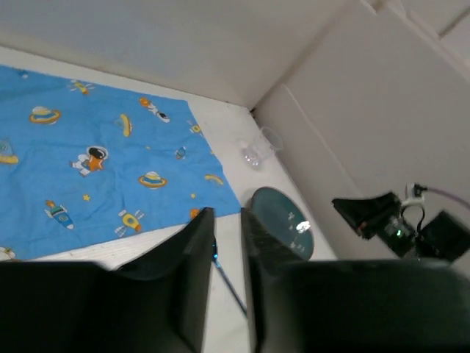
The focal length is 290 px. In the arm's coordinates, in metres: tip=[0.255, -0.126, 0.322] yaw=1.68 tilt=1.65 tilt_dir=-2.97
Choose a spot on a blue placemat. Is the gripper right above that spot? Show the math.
Blue placemat: pixel (103, 163)
Where the gripper would land: (66, 350)
Gap right in the picture ≈ -0.052 m (measured parallel to the ground, though from here the point appears right of the landing spot)
Gap up in the picture ≈ 0.287 m
Picture right, in the arm's axes = (cos(yaw), sin(yaw)) = (cos(1.68), sin(1.68)) = (-0.109, 0.994)
Picture up, in the arm's axes = (-sin(yaw), cos(yaw)) = (-0.994, -0.109)
Move = gap right · picture right + gap up · picture up = -0.052 · (-0.109, 0.994) + 0.287 · (-0.994, -0.109) = (-0.280, -0.083) m
Goal = tip + move = (0.255, -0.126) + (-0.280, -0.083) = (-0.025, -0.209) m
Length of the move = √((-0.280)² + (-0.083)²) = 0.292 m
Lined up (within 0.02 m)? 0.292 ≥ 0.02, so no
